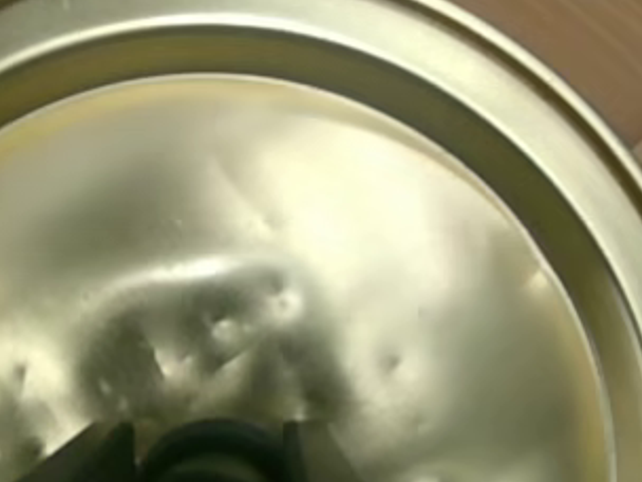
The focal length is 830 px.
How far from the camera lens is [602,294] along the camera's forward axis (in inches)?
5.38

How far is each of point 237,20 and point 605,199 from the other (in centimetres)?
6.6

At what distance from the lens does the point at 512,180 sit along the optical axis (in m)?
0.139

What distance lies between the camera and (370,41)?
13.5 centimetres

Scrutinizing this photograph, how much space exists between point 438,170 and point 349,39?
0.089 feet

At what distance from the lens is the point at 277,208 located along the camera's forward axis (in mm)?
142

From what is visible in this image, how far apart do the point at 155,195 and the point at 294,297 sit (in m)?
0.030

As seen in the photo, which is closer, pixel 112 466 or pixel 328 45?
pixel 112 466

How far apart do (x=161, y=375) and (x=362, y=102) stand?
0.058 m

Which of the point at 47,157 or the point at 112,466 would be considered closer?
the point at 112,466

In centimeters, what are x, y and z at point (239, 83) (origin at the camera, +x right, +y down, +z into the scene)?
(-1.4, -2.7, 14.2)

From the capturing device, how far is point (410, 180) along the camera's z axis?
0.467 feet

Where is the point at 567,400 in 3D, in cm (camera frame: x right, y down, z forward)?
(4.2, 2.7, 14.1)

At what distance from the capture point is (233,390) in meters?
0.140

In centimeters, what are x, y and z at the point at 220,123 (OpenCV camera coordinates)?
(-1.7, -2.0, 14.1)

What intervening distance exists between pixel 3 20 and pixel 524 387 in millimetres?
106

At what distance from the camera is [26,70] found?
134 millimetres

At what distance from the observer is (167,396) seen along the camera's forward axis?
0.140 metres

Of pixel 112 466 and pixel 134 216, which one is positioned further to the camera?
pixel 134 216

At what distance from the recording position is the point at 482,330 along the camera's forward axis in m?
0.142

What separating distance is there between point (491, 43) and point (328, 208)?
0.038 m
